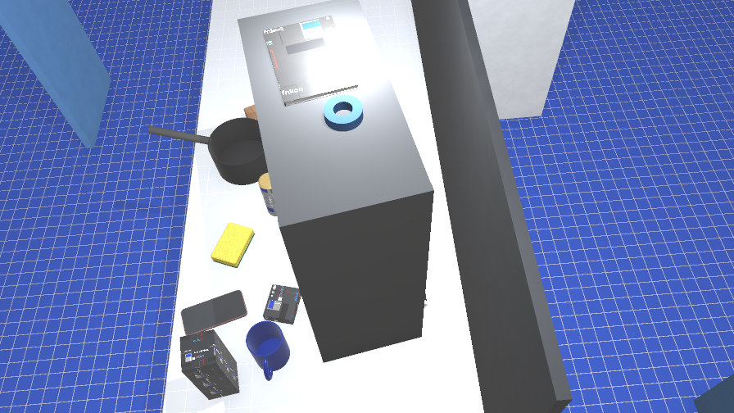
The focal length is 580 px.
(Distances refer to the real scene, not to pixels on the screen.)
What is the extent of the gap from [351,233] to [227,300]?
63.9cm

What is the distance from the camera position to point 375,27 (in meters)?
1.981

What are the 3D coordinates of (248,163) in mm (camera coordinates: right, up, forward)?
(-317, 115, 1563)

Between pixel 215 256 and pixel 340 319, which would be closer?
pixel 340 319

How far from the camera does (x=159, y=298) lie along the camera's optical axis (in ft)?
7.251

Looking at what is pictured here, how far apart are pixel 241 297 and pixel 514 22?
145.7cm

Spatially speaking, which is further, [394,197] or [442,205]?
[442,205]

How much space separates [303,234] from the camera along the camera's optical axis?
881 mm

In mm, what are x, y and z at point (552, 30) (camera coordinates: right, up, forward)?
(707, 670, 2222)

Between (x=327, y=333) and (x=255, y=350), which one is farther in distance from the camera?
(x=255, y=350)

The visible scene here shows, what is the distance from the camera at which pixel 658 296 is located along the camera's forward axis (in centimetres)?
212.2

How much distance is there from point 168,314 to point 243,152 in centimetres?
82.7

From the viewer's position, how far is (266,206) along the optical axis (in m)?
1.544

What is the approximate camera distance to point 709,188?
2.369 meters

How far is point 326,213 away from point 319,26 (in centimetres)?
40.7

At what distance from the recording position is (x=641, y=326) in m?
2.062

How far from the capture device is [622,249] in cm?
223.4
